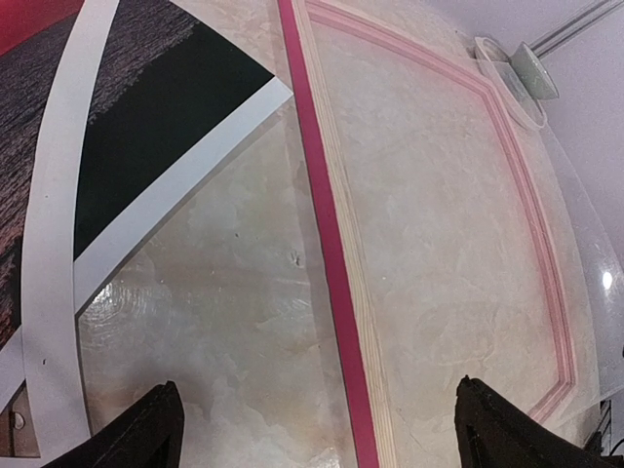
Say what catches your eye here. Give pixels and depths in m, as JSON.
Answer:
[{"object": "black board", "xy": [146, 127], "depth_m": 0.157}]

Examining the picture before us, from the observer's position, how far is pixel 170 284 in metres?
0.150

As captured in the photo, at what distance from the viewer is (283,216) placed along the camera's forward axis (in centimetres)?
19.3

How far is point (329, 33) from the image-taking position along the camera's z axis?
0.278m

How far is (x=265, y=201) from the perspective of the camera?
0.190m

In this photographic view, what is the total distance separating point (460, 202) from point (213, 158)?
0.224 m

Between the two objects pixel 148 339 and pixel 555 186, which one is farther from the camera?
pixel 555 186

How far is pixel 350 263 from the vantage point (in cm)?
18.9

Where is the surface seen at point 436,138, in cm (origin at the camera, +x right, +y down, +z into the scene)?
(11.8, -9.2, 30.7)

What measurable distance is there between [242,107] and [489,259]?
0.824ft

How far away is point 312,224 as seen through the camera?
0.659 feet

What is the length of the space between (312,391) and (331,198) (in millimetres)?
107

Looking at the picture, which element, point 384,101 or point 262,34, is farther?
point 384,101

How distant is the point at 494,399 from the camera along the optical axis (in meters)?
0.075

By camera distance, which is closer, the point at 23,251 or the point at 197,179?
the point at 23,251

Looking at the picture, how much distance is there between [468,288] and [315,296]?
0.147 metres

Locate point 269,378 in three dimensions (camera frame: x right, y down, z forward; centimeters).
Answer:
(-2.1, 7.1, 15.9)

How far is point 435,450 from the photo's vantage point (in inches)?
7.66
